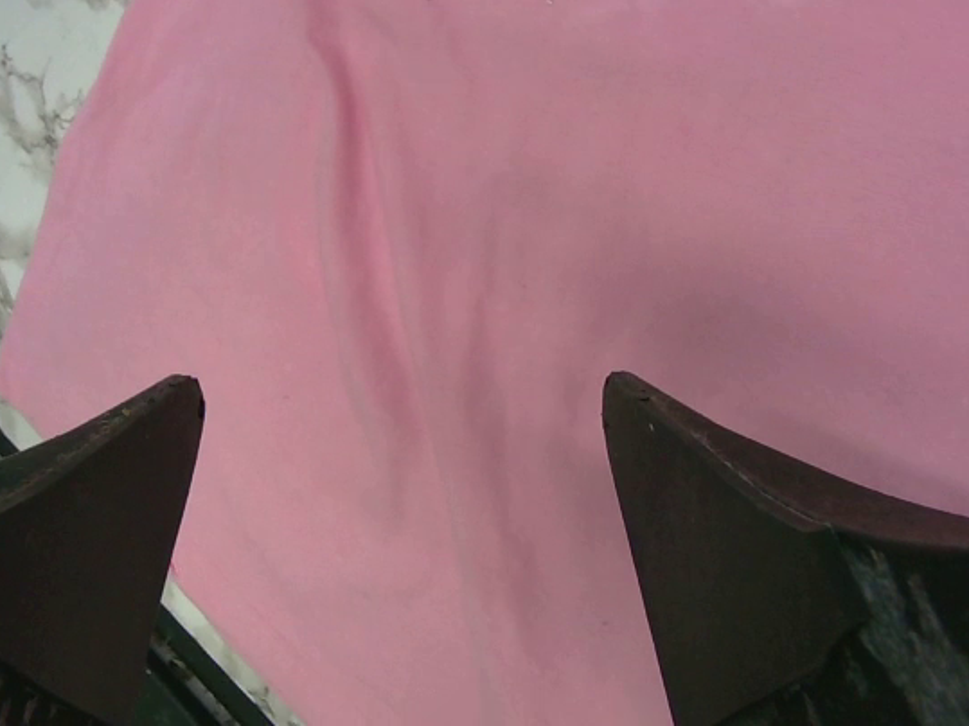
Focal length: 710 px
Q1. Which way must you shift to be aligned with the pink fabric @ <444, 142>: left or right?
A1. right

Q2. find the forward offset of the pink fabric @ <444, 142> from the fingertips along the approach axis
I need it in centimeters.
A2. about 13.4 cm

